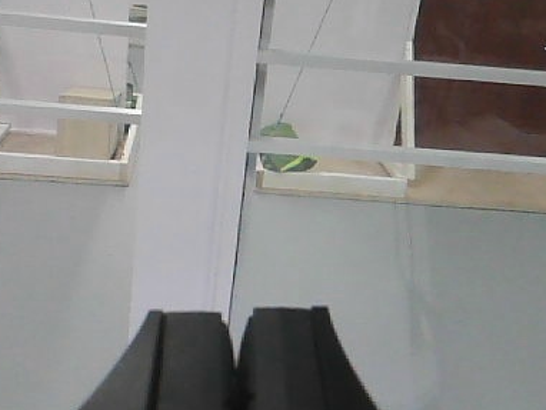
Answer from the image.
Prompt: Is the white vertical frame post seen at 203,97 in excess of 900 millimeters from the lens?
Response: nope

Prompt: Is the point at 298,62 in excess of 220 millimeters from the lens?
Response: yep

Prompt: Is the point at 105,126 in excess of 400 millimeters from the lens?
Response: yep

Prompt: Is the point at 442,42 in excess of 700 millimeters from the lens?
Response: nope

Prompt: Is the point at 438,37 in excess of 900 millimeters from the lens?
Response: nope

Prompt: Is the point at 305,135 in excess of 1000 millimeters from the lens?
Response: nope

